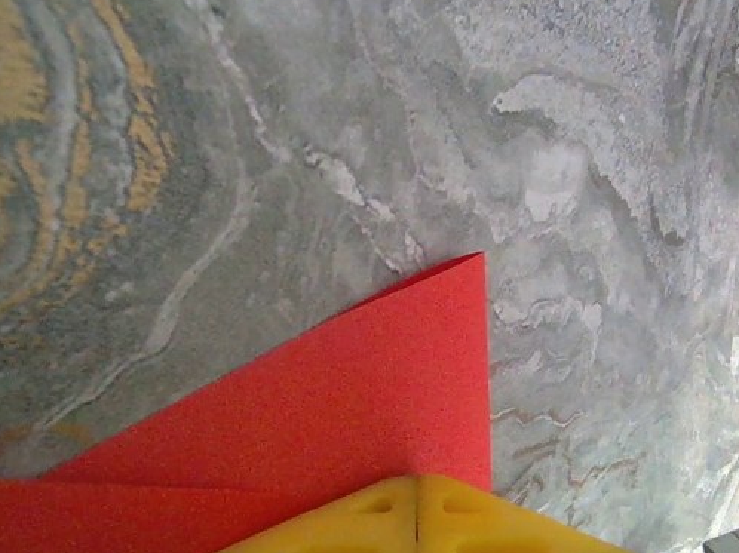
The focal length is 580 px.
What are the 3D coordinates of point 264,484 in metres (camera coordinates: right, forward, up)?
(-0.013, 0.070, -0.025)

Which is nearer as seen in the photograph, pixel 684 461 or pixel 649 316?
pixel 649 316

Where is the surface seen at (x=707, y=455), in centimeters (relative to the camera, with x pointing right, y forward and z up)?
(17.2, 28.3, -9.2)

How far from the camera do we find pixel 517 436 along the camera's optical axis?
12.3cm

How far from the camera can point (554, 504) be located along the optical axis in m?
0.147

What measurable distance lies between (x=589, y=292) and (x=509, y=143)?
5.4 cm

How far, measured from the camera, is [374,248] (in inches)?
3.14

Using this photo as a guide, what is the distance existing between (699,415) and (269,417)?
0.247 m

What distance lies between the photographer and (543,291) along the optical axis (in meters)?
0.118

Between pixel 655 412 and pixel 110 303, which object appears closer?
pixel 110 303

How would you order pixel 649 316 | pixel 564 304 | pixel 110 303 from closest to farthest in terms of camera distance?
pixel 110 303
pixel 564 304
pixel 649 316

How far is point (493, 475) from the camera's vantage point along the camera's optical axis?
0.387 ft

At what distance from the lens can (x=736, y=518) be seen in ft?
1.384

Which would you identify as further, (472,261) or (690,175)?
(690,175)

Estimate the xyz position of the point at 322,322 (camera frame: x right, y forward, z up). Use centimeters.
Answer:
(-0.6, 7.5, -0.6)

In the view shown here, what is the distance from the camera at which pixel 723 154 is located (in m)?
0.194

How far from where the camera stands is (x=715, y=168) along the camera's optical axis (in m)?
0.191

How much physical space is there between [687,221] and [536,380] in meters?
0.095

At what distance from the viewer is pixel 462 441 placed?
0.326 feet

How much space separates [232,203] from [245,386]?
21 mm

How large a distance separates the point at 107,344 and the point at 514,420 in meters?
0.087

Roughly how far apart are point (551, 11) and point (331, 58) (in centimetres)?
5.1

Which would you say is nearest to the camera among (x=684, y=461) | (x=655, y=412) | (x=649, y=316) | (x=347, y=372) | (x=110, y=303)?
(x=110, y=303)
